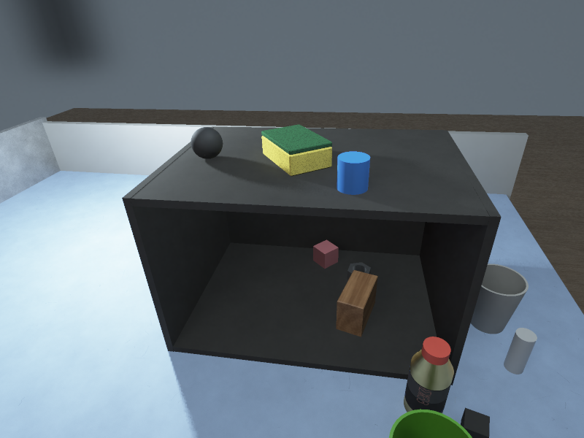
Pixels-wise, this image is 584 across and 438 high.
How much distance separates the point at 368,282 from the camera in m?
0.587

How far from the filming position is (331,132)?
628 mm

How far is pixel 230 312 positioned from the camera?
0.625 metres

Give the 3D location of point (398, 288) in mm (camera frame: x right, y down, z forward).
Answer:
(191, 124, 662)

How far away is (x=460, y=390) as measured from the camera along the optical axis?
500 mm

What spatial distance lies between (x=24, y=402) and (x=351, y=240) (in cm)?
58.3

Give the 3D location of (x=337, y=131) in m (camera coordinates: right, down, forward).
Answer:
(0.078, -0.148, 0.631)

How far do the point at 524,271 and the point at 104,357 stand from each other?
751 millimetres

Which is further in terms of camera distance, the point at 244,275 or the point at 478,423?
the point at 244,275

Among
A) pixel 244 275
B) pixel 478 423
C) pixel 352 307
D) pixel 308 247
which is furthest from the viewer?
pixel 308 247

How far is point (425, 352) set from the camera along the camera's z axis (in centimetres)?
42.3

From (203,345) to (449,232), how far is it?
1.316 feet

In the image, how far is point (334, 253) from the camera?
2.357 feet

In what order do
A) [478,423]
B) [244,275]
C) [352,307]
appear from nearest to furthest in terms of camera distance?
[478,423]
[352,307]
[244,275]

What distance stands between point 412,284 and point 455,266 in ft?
0.628

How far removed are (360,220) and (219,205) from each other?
0.374 m

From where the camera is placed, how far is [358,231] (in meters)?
0.740

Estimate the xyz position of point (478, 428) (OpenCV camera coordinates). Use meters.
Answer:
(0.215, 0.241, 0.428)

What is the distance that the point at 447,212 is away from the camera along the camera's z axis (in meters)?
0.383

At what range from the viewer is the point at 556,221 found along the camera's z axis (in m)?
2.361

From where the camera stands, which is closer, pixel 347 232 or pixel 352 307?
pixel 352 307

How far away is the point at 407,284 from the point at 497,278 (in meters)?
0.144
